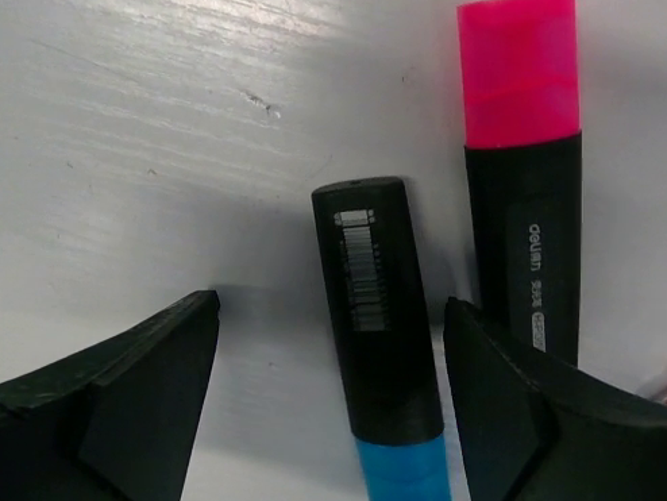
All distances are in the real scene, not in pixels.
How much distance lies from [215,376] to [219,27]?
9.8 centimetres

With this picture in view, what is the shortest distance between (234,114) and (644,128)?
0.347 ft

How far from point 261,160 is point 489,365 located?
7.8 centimetres

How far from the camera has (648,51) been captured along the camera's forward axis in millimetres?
127

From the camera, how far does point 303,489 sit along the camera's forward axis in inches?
6.87

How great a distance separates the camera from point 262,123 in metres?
0.14

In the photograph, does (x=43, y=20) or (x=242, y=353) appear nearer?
(x=43, y=20)

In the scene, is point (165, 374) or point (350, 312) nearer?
point (165, 374)

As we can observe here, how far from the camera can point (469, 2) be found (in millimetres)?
126

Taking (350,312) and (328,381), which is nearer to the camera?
(350,312)

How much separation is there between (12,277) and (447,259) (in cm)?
12.5

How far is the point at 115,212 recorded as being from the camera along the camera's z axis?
0.481ft

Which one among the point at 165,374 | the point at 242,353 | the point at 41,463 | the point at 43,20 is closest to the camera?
the point at 41,463

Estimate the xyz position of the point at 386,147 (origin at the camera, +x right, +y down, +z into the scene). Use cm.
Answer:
(1.4, -2.7, 13.8)

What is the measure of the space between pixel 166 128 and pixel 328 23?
49mm

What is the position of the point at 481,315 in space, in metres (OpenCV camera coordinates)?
(0.035, 0.015, 0.124)

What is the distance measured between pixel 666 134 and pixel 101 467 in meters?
0.15

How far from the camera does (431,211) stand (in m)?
0.14

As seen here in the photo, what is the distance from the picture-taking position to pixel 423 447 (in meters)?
0.14

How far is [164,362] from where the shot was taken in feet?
0.36

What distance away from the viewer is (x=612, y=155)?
0.14 m

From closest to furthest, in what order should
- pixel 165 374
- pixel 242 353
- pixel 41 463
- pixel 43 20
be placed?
pixel 41 463
pixel 165 374
pixel 43 20
pixel 242 353

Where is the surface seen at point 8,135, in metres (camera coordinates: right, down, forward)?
(-0.086, -0.030, 0.141)
